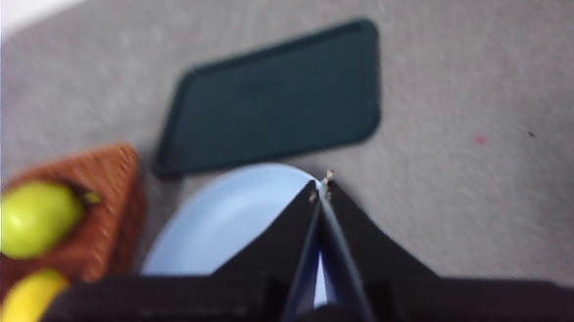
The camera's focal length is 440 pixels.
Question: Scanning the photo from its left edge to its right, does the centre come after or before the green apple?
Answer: After.

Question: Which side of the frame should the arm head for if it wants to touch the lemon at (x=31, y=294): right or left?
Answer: Left.

